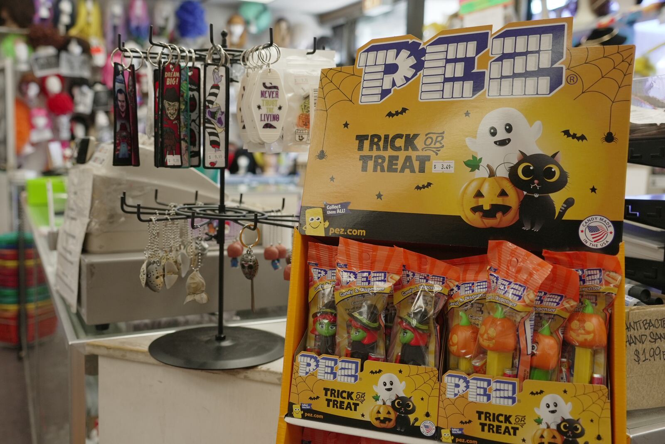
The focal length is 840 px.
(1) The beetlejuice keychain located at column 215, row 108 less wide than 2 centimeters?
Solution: no
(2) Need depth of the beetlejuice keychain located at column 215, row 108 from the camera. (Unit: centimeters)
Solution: Approximately 109.9 centimeters.
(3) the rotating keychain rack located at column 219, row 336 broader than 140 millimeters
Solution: yes
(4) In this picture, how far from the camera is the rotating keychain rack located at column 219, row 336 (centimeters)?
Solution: Somewhere near 122.8 centimeters.
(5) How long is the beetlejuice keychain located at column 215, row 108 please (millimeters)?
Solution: That's around 162 millimeters.
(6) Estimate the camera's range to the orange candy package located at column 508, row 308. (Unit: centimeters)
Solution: It's about 86.7 centimeters away.
